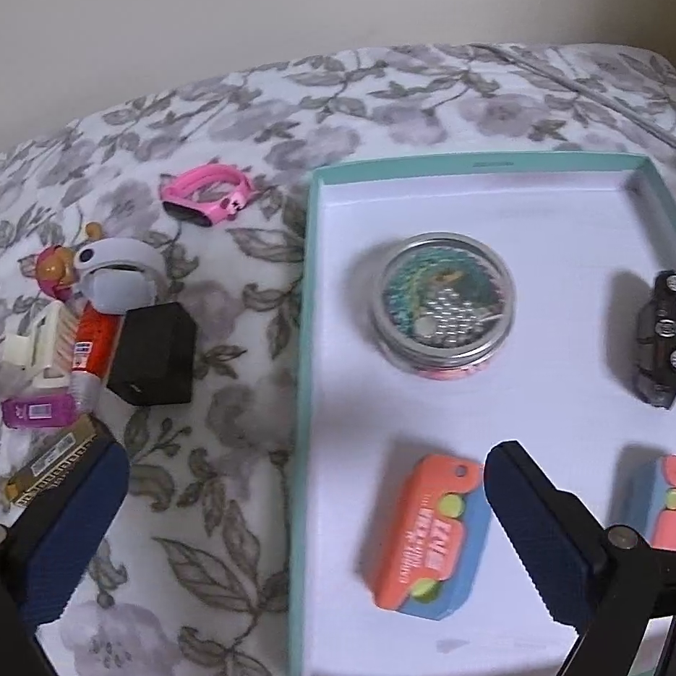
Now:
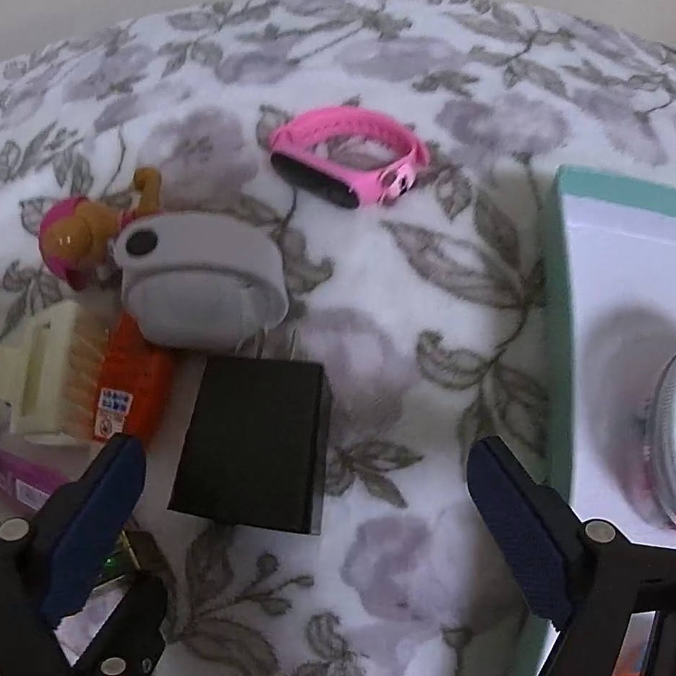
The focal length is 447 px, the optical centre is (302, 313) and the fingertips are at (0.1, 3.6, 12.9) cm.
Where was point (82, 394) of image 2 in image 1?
[66, 349]
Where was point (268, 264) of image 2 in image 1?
[154, 260]
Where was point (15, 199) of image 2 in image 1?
[14, 259]
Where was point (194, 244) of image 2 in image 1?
[112, 252]
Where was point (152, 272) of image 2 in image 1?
[92, 271]
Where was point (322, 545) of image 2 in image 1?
[194, 407]
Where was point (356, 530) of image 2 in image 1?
[211, 396]
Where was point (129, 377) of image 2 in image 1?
[90, 333]
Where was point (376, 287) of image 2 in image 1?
[221, 266]
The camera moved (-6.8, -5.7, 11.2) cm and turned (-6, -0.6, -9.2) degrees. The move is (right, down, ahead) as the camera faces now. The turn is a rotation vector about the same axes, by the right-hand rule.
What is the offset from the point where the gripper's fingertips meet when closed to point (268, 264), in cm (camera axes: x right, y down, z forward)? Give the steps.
In image 1: (154, 260)
Lens distortion: too large to triangulate
Depth by eye ≈ 13.5 cm
Right of the camera = (x − centre x) × depth ÷ focal length = (268 − 302) × 13.5 ÷ 447 = -1.0 cm
Down from the camera = (y − centre y) × depth ÷ focal length = (264 − 313) × 13.5 ÷ 447 = -1.5 cm
Offset = (right, down, depth) − fingertips = (-1.0, -1.5, 13.5) − (0.1, 3.6, 12.9) = (-1.1, -5.1, 0.6) cm
Between the fingers? no
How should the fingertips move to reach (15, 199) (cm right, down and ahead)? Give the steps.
In image 1: (14, 259)
Lens distortion: too large to triangulate
Depth by eye ≈ 22.9 cm
Right of the camera ≈ -17.8 cm
Down from the camera ≈ -7.1 cm
Offset = (right, down, depth) − fingertips = (-17.8, -7.1, 22.9) − (0.1, 3.6, 12.9) = (-17.9, -10.7, 10.0) cm
Between the fingers? no
